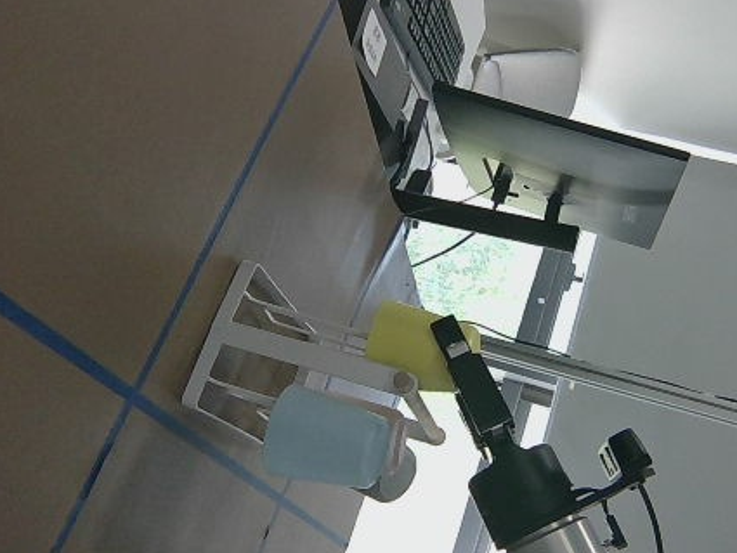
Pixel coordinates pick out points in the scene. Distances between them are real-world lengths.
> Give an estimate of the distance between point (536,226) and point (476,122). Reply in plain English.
236 mm
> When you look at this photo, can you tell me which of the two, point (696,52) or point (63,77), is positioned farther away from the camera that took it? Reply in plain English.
It would be point (696,52).
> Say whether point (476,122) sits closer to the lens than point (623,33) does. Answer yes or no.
Yes.
